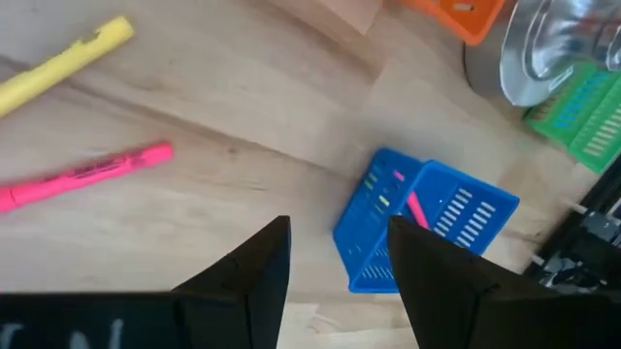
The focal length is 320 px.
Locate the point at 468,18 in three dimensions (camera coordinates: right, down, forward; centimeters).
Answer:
(8.5, -8.7, 17.1)

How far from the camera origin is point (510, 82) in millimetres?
239

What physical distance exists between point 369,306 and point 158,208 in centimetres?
27.5

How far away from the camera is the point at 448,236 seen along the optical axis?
12.83 inches

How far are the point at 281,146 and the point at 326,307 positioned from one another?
20.0 cm

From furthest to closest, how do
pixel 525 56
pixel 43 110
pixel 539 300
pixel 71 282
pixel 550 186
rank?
1. pixel 550 186
2. pixel 525 56
3. pixel 71 282
4. pixel 43 110
5. pixel 539 300

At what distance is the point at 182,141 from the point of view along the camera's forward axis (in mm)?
182

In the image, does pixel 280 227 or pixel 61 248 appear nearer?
pixel 280 227

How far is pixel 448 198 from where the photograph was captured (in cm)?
32.6

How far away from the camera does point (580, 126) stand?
28.1 centimetres

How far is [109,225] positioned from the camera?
186mm

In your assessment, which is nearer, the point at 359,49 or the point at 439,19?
the point at 439,19

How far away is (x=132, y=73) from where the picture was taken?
15.5 cm

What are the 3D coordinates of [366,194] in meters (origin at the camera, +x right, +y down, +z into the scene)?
(0.042, 0.013, 0.249)

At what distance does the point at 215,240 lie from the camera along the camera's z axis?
226 mm

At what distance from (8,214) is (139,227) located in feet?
0.20

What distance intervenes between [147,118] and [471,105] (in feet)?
0.85

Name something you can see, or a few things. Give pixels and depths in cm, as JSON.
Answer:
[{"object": "pink marker", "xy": [85, 176], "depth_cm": 16.3}, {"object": "yellow marker", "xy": [64, 66], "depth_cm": 13.6}]
